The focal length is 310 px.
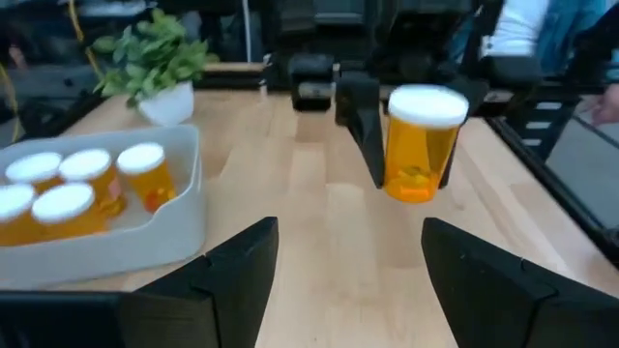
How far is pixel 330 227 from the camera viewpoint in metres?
0.34

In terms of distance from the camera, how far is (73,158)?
326 mm

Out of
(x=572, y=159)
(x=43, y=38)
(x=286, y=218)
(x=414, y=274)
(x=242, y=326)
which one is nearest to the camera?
(x=242, y=326)

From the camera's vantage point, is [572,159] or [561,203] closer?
[561,203]

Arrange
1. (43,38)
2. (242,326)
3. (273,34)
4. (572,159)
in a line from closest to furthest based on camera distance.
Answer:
(242,326) → (273,34) → (572,159) → (43,38)

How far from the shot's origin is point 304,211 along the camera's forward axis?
0.36m

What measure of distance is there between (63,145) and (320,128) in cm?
34.0

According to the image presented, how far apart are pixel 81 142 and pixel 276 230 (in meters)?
0.34

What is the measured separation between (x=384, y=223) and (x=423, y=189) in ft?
0.48

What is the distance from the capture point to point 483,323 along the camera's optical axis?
7.2cm

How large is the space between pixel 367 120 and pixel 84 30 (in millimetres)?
2082

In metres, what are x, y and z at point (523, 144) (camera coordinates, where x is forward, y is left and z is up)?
(0.472, -0.321, 0.050)

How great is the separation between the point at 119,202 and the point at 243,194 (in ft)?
0.45

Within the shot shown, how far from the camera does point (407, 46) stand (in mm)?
235

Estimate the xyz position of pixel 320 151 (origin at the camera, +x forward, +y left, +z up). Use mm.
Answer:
(463, -12, 39)

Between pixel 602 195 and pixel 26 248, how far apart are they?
217.2cm

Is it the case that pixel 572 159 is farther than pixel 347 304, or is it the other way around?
pixel 572 159

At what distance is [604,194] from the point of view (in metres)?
1.59

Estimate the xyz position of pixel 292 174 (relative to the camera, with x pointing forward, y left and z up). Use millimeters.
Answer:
(416, 26, 4)

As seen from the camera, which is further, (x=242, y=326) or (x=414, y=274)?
(x=414, y=274)

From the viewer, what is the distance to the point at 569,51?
119.3 cm

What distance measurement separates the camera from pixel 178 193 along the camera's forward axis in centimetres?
37.6

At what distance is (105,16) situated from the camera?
1632 mm
